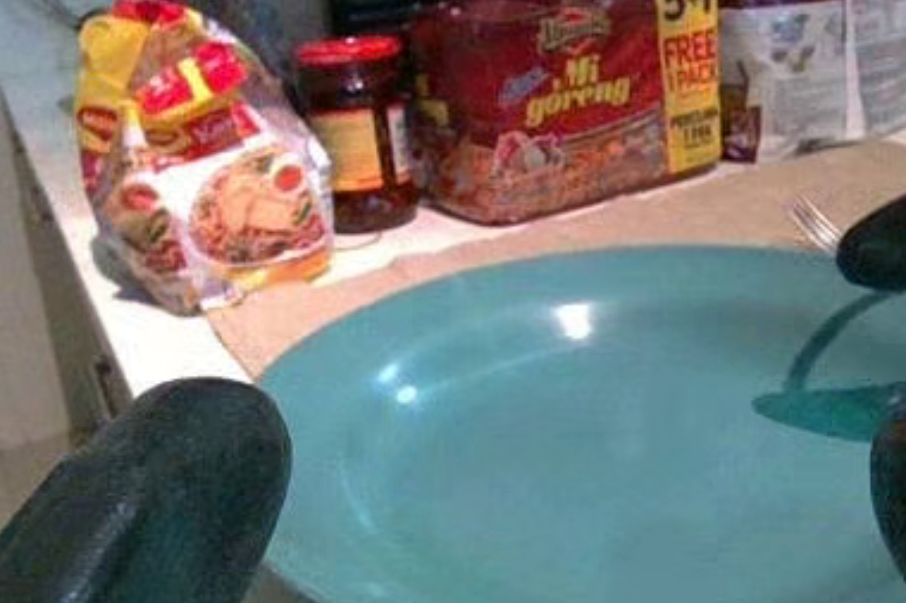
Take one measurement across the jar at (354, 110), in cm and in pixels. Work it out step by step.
Real size ≈ 10.2 cm
Edge pixels: (347, 39), (366, 229)
Size in pixels = √((366 − 347)² + (229 − 39)²) = 191 px
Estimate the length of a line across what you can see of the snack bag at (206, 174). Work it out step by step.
Real size ≈ 14.8 cm
Edge pixels: (151, 3), (244, 289)
Size in pixels = √((244 − 151)² + (289 − 3)²) = 301 px
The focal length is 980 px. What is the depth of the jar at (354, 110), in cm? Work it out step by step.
Distance = focal length × real size / size in pixels = 980 × 10.2 / 191 = 52.3 cm
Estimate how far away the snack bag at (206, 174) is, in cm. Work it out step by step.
Distance = focal length × real size / size in pixels = 980 × 14.8 / 301 = 48.2 cm
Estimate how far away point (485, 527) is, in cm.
25.7
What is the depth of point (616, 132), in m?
0.54
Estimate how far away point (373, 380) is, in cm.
31.1
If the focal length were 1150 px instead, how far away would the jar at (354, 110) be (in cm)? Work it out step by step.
Distance = focal length × real size / size in pixels = 1150 × 10.2 / 191 = 61.4 cm
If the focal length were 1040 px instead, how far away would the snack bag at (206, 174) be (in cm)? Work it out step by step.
Distance = focal length × real size / size in pixels = 1040 × 14.8 / 301 = 51.1 cm
